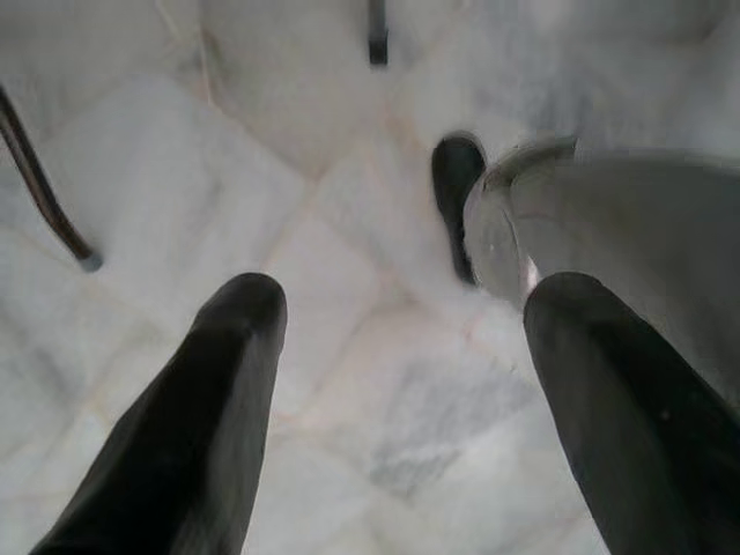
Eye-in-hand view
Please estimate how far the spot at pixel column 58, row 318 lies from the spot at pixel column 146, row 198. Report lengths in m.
Approximately 0.207 m.
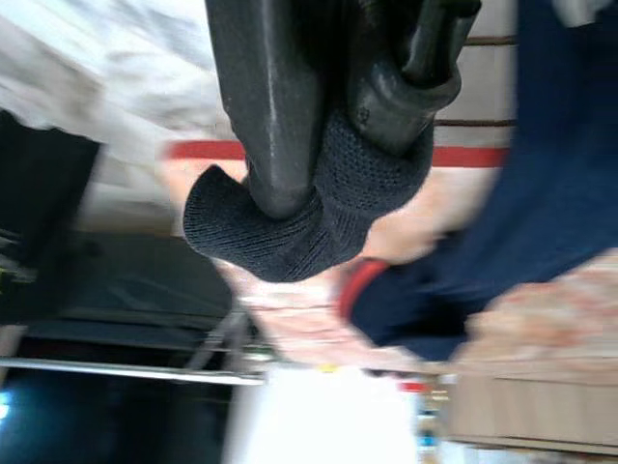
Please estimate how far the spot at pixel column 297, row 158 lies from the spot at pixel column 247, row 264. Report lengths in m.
Approximately 0.041 m.
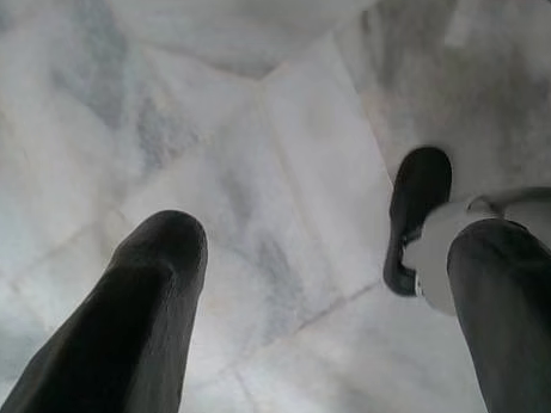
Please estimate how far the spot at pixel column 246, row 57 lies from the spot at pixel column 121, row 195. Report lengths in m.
Approximately 0.248 m.
